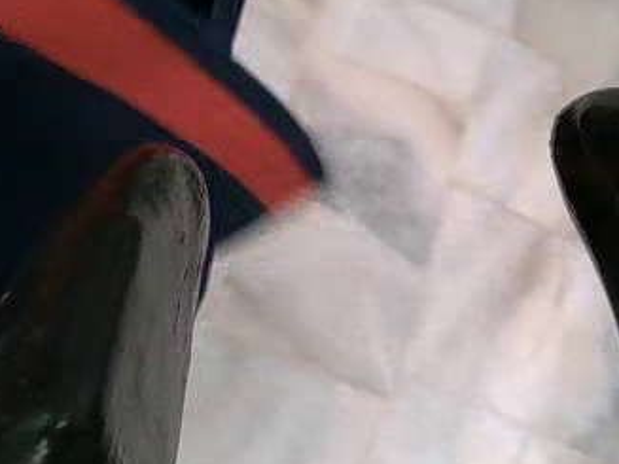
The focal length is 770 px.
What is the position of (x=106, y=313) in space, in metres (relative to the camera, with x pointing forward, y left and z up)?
(0.063, 0.017, -0.007)

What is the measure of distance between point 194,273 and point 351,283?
85.6 centimetres

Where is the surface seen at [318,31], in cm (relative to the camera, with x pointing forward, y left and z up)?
(103.3, -1.3, 27.3)

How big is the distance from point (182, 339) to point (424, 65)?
3.388ft

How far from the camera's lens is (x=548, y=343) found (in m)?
1.009

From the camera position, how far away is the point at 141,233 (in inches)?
2.86

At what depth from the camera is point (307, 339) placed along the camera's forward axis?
0.910 m

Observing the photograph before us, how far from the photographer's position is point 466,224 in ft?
3.353

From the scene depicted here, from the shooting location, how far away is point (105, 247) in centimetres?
7.0

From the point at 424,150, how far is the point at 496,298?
21.9cm

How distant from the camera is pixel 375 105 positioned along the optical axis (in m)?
1.029

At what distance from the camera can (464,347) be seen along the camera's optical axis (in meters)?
0.970

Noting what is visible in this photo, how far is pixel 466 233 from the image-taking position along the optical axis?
1.017 meters

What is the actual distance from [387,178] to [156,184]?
931 mm

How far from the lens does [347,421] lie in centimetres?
89.7

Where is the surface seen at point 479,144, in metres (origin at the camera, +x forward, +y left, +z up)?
(1.064, -0.238, 0.122)
